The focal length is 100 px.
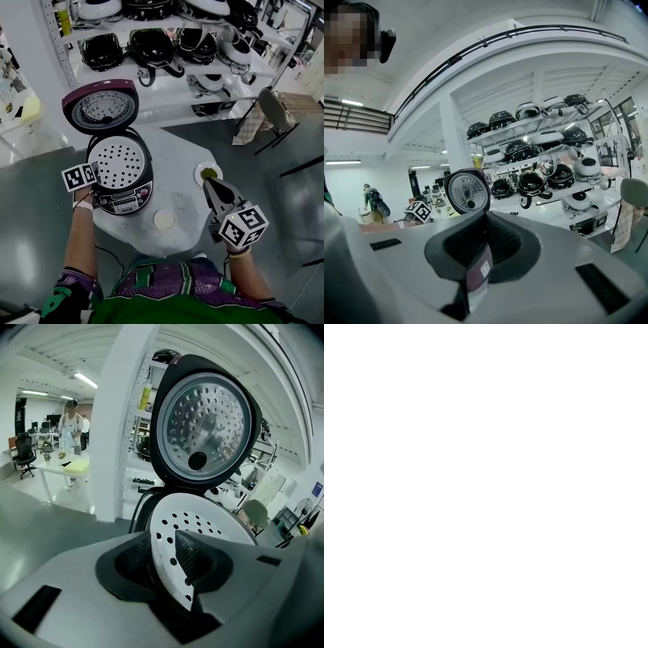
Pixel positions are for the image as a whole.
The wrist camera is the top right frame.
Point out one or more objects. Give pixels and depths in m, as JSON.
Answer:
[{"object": "lid", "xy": [467, 191], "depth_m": 0.504}]

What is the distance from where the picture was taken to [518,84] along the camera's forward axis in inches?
62.78

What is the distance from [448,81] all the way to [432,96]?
39.2 cm

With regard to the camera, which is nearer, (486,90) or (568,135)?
(568,135)

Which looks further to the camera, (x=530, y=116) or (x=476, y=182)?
(x=530, y=116)

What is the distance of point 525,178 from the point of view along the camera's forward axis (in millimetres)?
1145

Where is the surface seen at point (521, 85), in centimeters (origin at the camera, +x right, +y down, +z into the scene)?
(74.5, -159.6, 164.3)

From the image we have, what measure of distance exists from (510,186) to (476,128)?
3.086ft

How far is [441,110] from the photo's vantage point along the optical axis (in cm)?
125.6

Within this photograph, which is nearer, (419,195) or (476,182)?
(476,182)

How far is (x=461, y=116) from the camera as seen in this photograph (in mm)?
1384

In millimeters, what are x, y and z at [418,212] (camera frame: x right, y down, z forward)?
(-253, 187, 288)

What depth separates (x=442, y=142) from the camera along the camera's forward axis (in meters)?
3.595

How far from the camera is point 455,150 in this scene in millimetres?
1147

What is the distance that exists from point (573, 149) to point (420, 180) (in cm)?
643.8

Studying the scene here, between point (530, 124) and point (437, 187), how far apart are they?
228.52 inches

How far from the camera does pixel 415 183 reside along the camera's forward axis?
4.782 metres

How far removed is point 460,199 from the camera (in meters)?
0.522
